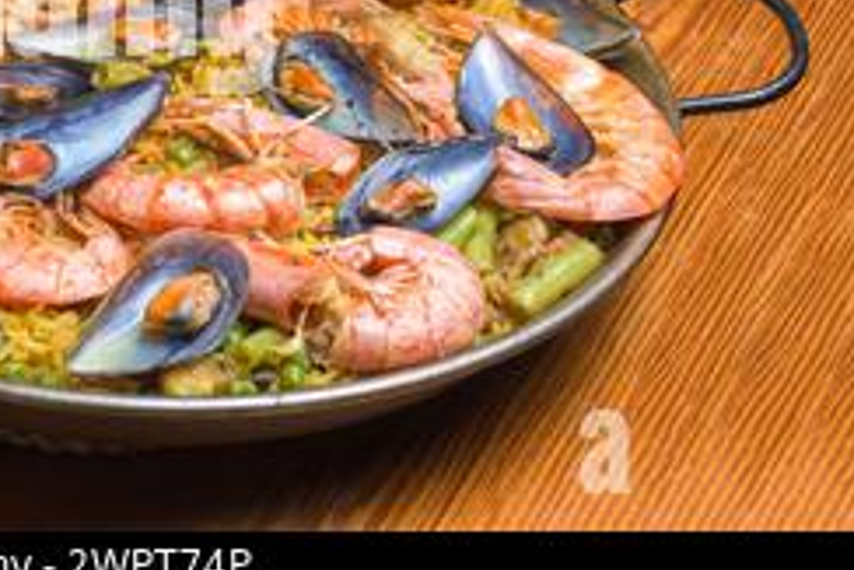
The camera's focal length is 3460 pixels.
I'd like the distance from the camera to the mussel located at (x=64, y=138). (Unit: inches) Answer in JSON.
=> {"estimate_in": 43.8}
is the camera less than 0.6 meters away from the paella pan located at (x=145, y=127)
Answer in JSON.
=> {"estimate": false}
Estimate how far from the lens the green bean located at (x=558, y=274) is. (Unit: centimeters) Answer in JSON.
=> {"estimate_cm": 109.3}
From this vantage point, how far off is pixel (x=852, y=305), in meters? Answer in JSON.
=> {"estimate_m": 1.178}
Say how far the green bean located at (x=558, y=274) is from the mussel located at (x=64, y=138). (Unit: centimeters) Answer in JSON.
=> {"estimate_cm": 16.3}
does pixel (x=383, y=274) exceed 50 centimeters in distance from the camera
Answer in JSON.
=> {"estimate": true}
